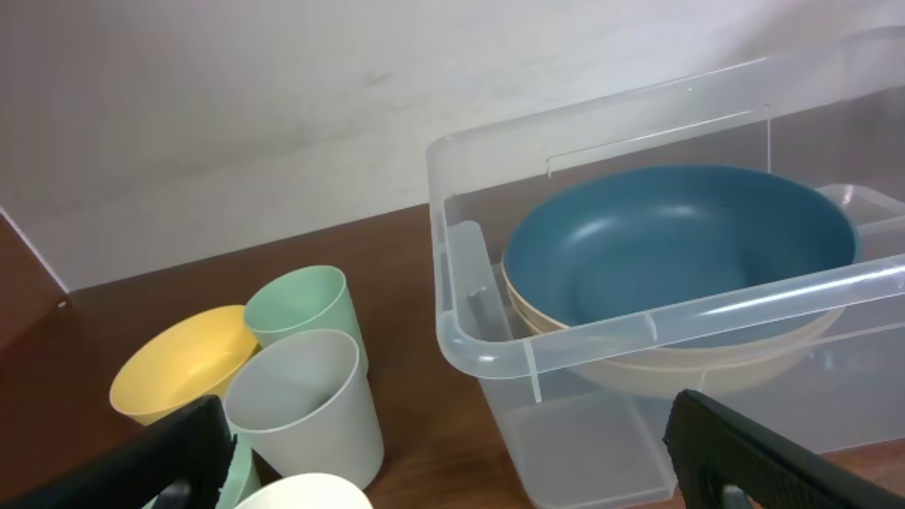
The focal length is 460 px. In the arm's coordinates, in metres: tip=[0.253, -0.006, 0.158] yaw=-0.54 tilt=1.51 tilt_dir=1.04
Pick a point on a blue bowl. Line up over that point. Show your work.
Blue bowl: at (665, 246)
Going straight down, the gripper lands: below the picture
Gap right in the picture ~ 0.142 m
Gap up in the picture ~ 0.249 m
Picture right, in the arm's axes = (cos(yaw), sin(yaw)) = (cos(-0.54), sin(-0.54)) = (0.858, -0.514)
Picture up, in the arm's axes = (-sin(yaw), cos(yaw)) = (0.514, 0.858)
Move = gap right * picture right + gap up * picture up = 0.142 * (0.858, -0.514) + 0.249 * (0.514, 0.858) = (0.250, 0.141) m
New position = tip + move = (0.253, -0.006) + (0.250, 0.141) = (0.503, 0.135) m
Length of the move = sqrt(0.250**2 + 0.141**2) = 0.287 m
Lined up before moving (within 0.02 m)? 0.287 >= 0.02, so no
